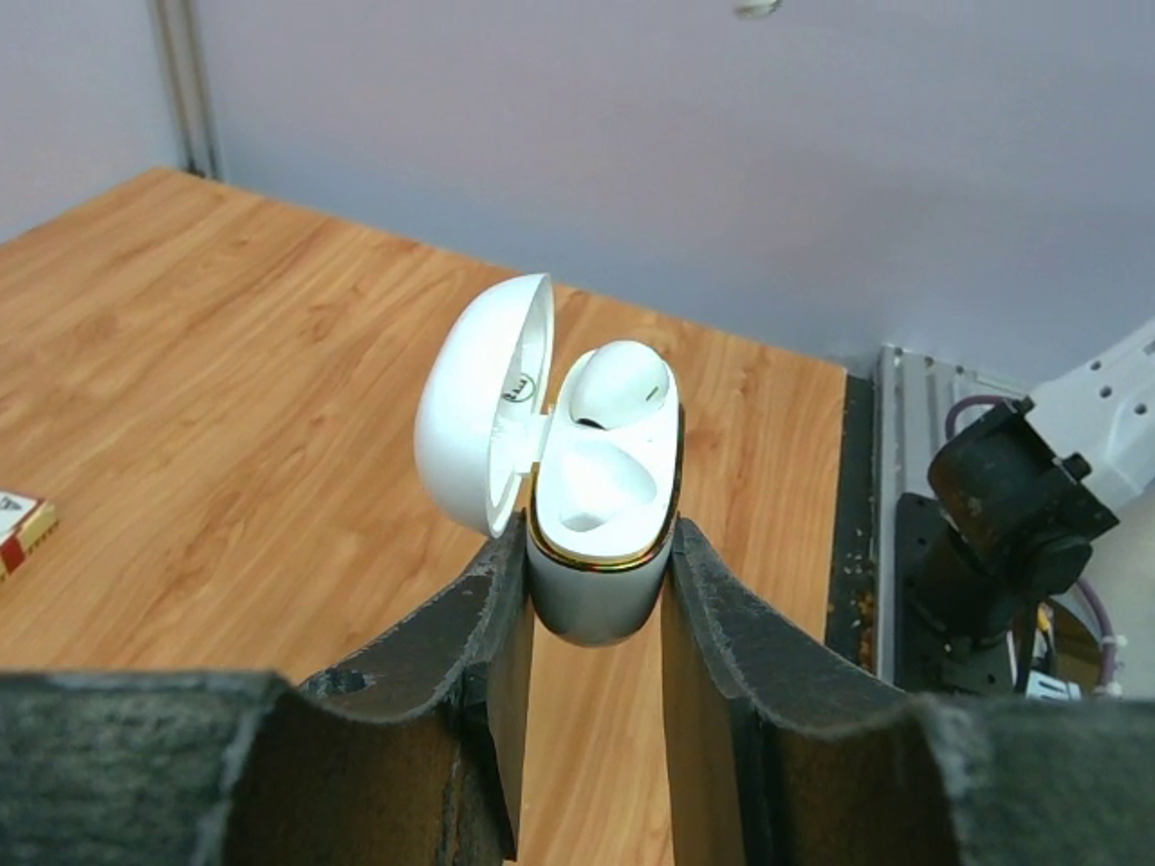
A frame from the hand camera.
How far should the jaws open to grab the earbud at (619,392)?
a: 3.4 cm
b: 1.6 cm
b
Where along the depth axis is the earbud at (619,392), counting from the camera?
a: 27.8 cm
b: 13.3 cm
b
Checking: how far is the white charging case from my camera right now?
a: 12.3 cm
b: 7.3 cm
a
